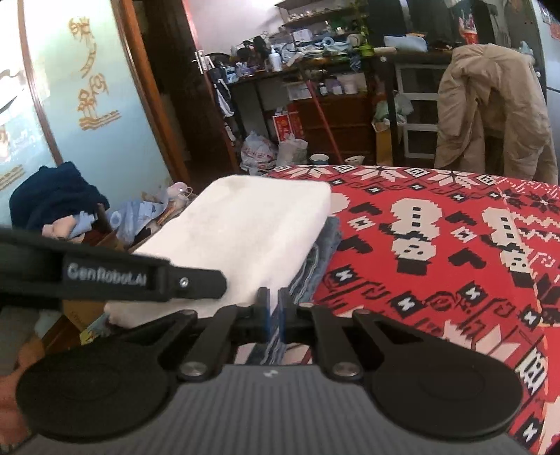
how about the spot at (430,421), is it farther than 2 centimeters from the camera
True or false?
True.
